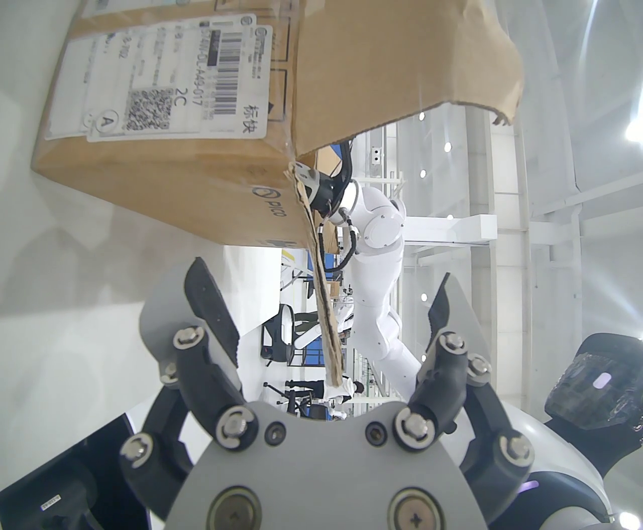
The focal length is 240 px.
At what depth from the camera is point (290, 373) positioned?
4.089m

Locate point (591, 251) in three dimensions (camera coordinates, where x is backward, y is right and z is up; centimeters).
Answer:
(-374.9, 445.3, 22.4)

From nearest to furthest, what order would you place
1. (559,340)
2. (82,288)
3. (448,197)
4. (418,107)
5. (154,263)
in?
(418,107), (82,288), (154,263), (559,340), (448,197)

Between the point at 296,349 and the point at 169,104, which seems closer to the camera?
the point at 169,104

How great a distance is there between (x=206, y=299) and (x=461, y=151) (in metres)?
6.895

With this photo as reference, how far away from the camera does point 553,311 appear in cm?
439.8

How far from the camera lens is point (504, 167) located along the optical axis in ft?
16.007

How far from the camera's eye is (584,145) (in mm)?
3625

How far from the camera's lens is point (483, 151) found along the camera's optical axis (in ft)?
17.163

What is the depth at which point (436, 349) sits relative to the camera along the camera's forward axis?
0.081 metres

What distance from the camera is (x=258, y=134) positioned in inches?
5.10

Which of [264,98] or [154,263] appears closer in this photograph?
[264,98]

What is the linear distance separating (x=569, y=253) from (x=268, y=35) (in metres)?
5.952

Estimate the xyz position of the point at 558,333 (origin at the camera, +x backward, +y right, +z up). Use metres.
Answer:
(-4.282, 4.346, -1.306)

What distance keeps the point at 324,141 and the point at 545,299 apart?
622.2 centimetres

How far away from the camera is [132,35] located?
0.133 metres

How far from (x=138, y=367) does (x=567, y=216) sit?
6.064 meters

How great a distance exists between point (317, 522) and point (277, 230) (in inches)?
9.48

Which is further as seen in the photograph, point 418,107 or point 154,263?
point 154,263

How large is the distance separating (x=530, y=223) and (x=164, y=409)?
6.145 meters

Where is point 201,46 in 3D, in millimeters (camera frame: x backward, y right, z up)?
(-133, -76, 129)

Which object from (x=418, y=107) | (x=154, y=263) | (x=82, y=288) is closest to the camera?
(x=418, y=107)

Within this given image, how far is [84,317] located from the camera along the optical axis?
173 mm
